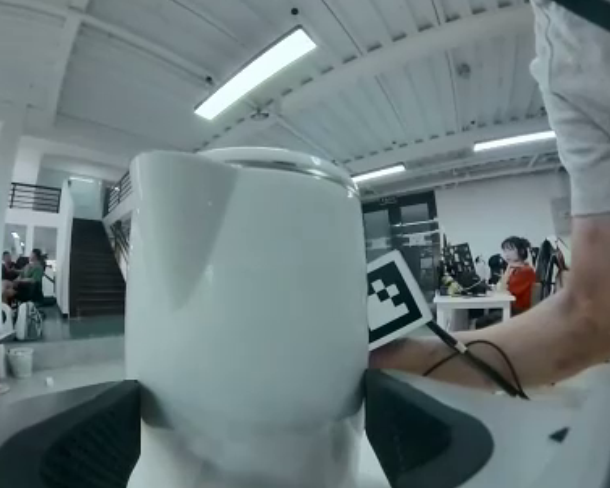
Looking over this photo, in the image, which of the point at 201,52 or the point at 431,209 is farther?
the point at 431,209

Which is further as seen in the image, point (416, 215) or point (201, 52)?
point (416, 215)

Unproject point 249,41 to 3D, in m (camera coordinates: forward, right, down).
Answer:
(1.559, -0.339, -1.558)

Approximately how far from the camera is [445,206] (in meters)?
4.484

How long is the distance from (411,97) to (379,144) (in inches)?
38.03

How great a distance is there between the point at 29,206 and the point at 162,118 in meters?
5.662

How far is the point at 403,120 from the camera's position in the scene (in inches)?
108.34

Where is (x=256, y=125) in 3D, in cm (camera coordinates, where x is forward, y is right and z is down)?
(242.6, -46.9, -126.3)

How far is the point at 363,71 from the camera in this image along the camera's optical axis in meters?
1.859

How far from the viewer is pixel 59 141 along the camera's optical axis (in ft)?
5.561

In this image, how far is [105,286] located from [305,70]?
4.796m

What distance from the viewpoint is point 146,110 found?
2.037 meters

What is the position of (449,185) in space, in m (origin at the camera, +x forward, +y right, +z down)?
(4.464, 2.739, -1.132)

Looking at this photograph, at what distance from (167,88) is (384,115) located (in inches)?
89.37

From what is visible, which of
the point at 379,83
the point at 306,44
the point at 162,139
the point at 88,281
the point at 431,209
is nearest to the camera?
the point at 306,44

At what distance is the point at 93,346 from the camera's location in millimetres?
1827

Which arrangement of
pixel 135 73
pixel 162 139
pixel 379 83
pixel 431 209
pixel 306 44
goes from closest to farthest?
pixel 306 44 < pixel 135 73 < pixel 379 83 < pixel 162 139 < pixel 431 209

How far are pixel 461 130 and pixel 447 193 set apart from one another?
1.776 m

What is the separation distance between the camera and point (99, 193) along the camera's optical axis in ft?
19.493

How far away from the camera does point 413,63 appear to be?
6.251ft

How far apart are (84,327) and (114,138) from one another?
2449 millimetres

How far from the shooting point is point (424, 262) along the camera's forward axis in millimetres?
4677

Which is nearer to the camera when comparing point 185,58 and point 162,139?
point 185,58
